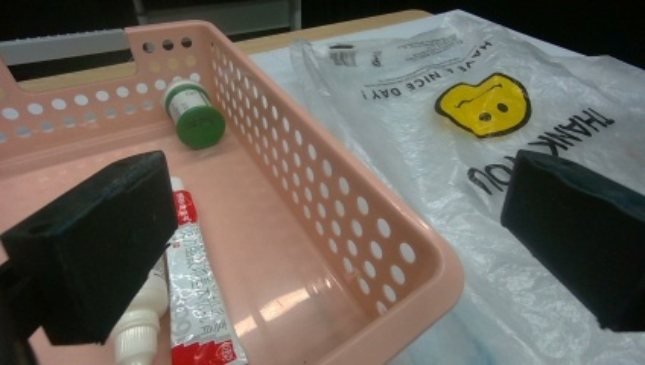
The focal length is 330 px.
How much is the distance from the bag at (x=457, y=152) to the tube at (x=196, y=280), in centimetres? I'd say 23.3 cm.
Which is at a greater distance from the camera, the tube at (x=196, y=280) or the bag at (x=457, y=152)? The bag lies farther out.
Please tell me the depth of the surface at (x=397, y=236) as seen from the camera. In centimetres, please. Its depth is about 13.6 cm.
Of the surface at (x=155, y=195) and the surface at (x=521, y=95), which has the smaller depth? The surface at (x=155, y=195) is closer.
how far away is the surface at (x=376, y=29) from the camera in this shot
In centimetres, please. Estimated at 52.9 cm.
